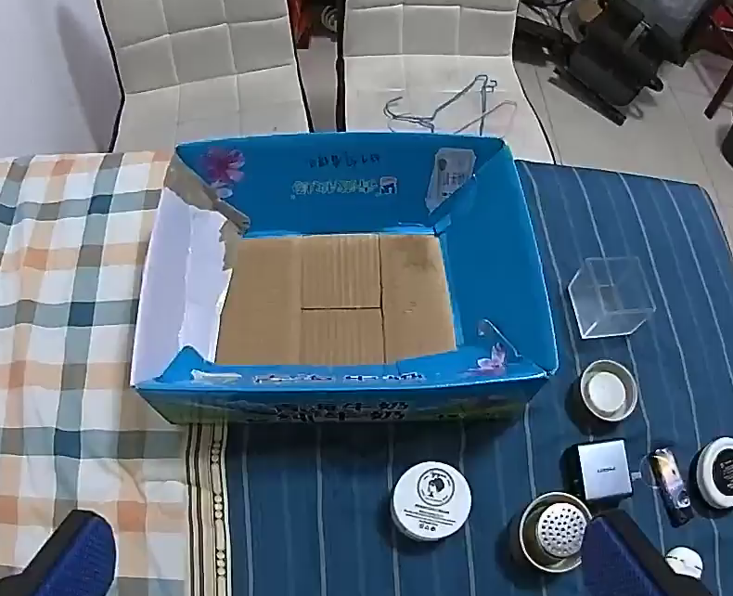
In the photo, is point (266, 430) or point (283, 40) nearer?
point (266, 430)

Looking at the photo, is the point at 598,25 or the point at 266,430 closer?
the point at 266,430

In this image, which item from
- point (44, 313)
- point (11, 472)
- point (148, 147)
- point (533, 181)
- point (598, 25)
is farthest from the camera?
point (598, 25)

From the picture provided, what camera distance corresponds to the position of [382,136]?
1.666 ft

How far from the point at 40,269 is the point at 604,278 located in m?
0.600

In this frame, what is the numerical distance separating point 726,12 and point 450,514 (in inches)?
81.74

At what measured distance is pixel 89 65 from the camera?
3.988 feet

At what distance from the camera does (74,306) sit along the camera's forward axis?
0.517 metres

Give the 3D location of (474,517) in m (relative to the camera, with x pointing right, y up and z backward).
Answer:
(0.093, -0.183, -0.444)

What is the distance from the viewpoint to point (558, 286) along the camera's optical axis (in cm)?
56.0

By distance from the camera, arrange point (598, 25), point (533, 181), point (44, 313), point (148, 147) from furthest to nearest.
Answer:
1. point (598, 25)
2. point (148, 147)
3. point (533, 181)
4. point (44, 313)

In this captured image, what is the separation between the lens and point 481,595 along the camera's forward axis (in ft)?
1.351

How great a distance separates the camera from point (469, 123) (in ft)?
3.526

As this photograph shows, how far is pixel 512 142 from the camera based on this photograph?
1.048 metres

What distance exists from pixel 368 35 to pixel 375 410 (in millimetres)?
960

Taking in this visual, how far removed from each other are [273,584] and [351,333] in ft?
0.768

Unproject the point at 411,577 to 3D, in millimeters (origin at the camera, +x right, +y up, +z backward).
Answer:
(38, -226, -418)

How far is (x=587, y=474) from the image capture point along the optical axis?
44.2cm

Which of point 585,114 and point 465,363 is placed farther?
point 585,114

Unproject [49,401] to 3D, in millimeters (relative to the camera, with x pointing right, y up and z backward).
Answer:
(-300, -94, -468)

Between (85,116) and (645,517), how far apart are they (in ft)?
4.596

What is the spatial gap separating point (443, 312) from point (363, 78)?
77.4cm

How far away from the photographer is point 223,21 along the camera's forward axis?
1.037m
